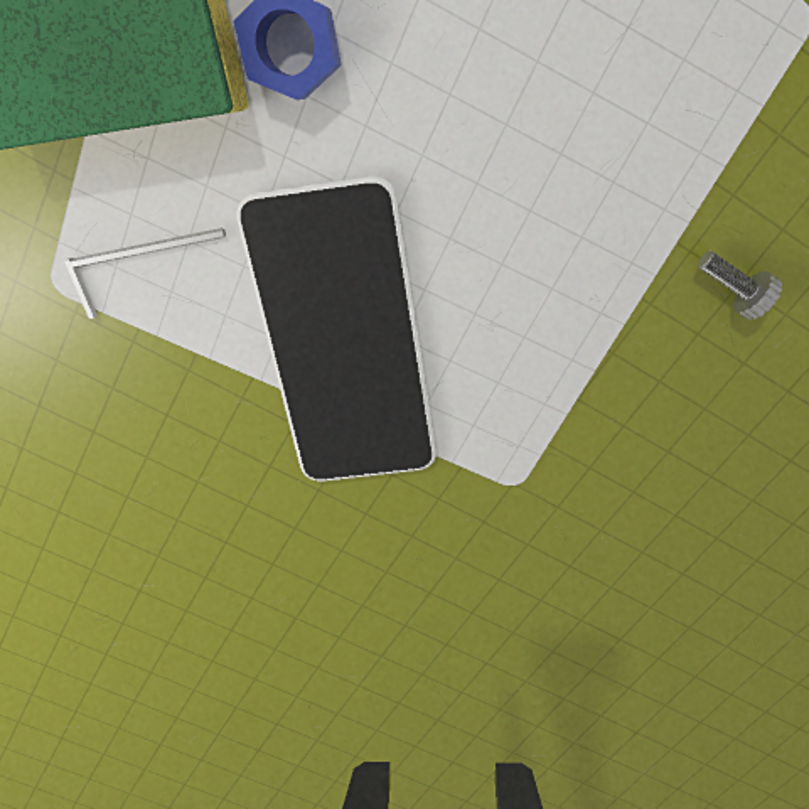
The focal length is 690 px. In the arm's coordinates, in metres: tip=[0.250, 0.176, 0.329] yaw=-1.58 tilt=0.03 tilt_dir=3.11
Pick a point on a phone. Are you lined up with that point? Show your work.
Phone: pixel (341, 326)
Going straight down, the gripper lands at: (442, 322)
Gap right in the picture: about -0.052 m
Gap up in the picture: about 0.002 m
Picture right, in the arm's axes = (cos(yaw), sin(yaw)) = (cos(-1.58), sin(-1.58)) = (-0.009, -1.000)
Picture up, in the arm's axes = (-sin(yaw), cos(yaw)) = (1.000, -0.009)
Move = gap right * picture right + gap up * picture up = -0.052 * (-0.009, -1.000) + 0.002 * (1.000, -0.009) = (0.002, 0.052) m
New position = tip + move = (0.250, 0.176) + (0.002, 0.052) = (0.252, 0.228) m
Distance to move = sqrt(0.002^2 + 0.052^2) = 0.052 m
Lined up (within 0.02 m)? 0.052 >= 0.02, so no
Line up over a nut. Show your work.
Nut: pixel (258, 53)
Going straight down, the gripper lands at: (442, 322)
Gap right in the picture: about -0.077 m
Gap up in the picture: about 0.126 m
Picture right, in the arm's axes = (cos(yaw), sin(yaw)) = (cos(-1.58), sin(-1.58)) = (-0.009, -1.000)
Picture up, in the arm's axes = (-sin(yaw), cos(yaw)) = (1.000, -0.009)
Move = gap right * picture right + gap up * picture up = -0.077 * (-0.009, -1.000) + 0.126 * (1.000, -0.009) = (0.127, 0.076) m
New position = tip + move = (0.250, 0.176) + (0.127, 0.076) = (0.377, 0.252) m
Distance to move = sqrt(0.127^2 + 0.076^2) = 0.148 m
Lined up to begin with (within 0.02 m)? 0.148 >= 0.02, so no
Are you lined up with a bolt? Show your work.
Bolt: pixel (745, 287)
Going straight down, the gripper lands at: (442, 322)
Gap right in the picture: about 0.148 m
Gap up in the picture: about 0.022 m
Picture right, in the arm's axes = (cos(yaw), sin(yaw)) = (cos(-1.58), sin(-1.58)) = (-0.009, -1.000)
Picture up, in the arm's axes = (-sin(yaw), cos(yaw)) = (1.000, -0.009)
Move = gap right * picture right + gap up * picture up = 0.148 * (-0.009, -1.000) + 0.022 * (1.000, -0.009) = (0.021, -0.148) m
New position = tip + move = (0.250, 0.176) + (0.021, -0.148) = (0.271, 0.028) m
Distance to move = sqrt(0.021^2 + (-0.148)^2) = 0.149 m
Lined up (within 0.02 m)? 0.149 >= 0.02, so no
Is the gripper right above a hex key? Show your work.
Hex key: pixel (128, 253)
Going straight down, the gripper lands at: (442, 322)
Gap right in the picture: about -0.155 m
Gap up in the picture: about 0.039 m
Picture right, in the arm's axes = (cos(yaw), sin(yaw)) = (cos(-1.58), sin(-1.58)) = (-0.009, -1.000)
Picture up, in the arm's axes = (-sin(yaw), cos(yaw)) = (1.000, -0.009)
Move = gap right * picture right + gap up * picture up = -0.155 * (-0.009, -1.000) + 0.039 * (1.000, -0.009) = (0.040, 0.155) m
New position = tip + move = (0.250, 0.176) + (0.040, 0.155) = (0.290, 0.331) m
Distance to move = sqrt(0.040^2 + 0.155^2) = 0.160 m
Lined up (within 0.02 m)? 0.160 >= 0.02, so no
